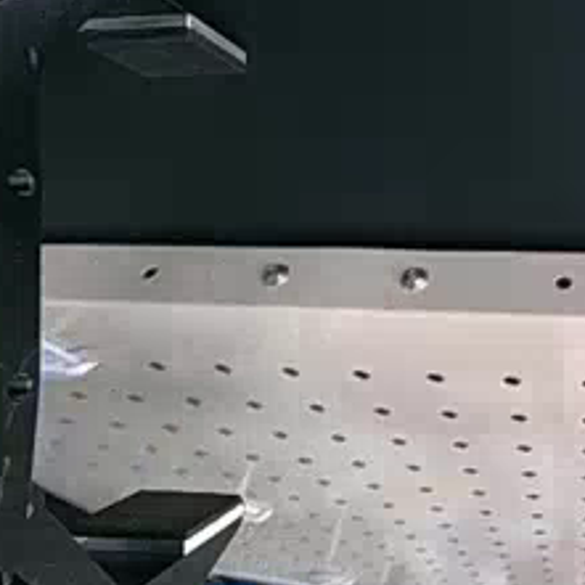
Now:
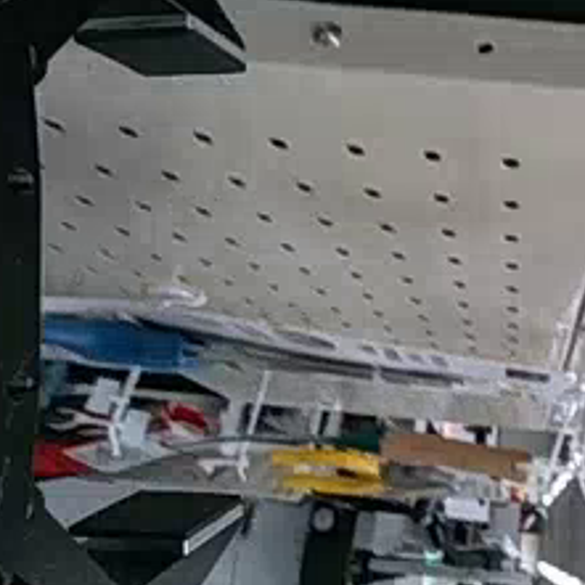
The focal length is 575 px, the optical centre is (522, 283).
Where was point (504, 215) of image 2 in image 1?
[582, 431]
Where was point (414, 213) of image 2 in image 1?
[489, 431]
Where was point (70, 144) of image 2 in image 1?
[166, 380]
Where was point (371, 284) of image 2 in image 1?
[440, 497]
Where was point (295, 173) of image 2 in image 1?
[374, 399]
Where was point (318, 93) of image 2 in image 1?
[405, 332]
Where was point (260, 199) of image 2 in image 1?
[337, 423]
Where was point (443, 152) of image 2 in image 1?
[523, 377]
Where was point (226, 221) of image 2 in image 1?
[301, 442]
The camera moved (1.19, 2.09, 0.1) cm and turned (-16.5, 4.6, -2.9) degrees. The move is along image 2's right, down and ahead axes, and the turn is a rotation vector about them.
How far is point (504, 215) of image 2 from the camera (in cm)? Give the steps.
Same point in image 1: (582, 431)
Lens distortion: small
Corrected for the turn = (582, 431) rotated by (16.5, -4.6, 2.9) degrees = (531, 264)
Parallax in y = 264 - 215 = 49 px
Pixels from centre = 264 - 283 = -19 px
Depth = (focal length × move down - pixels from centre × move ahead) / parallax = (575 × 2.09 - (-19) × 0.1) / 49 = (1201.75 - (-1.9)) / 49 = 1203.65 / 49 = 24.6 cm
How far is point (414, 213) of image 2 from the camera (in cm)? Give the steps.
Same point in image 1: (489, 431)
Lens distortion: small
Corrected for the turn = (489, 431) rotated by (16.5, -4.6, 2.9) degrees = (441, 260)
Parallax in y = 260 - 213 = 47 px
Pixels from centre = 260 - 283 = -23 px
Depth = (focal length × move down - pixels from centre × move ahead) / parallax = (575 × 2.09 - (-23) × 0.1) / 47 = (1201.75 - (-2.3)) / 47 = 1204.05 / 47 = 25.6 cm
